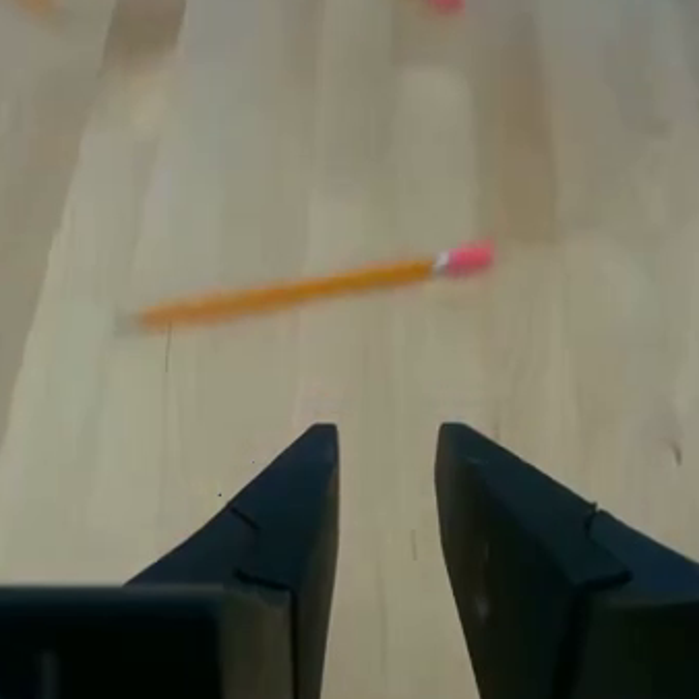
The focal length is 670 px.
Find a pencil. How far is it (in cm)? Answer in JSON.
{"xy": [311, 288], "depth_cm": 35.8}
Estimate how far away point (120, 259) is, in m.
0.371
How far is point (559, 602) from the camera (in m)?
0.060
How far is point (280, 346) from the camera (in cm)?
34.8
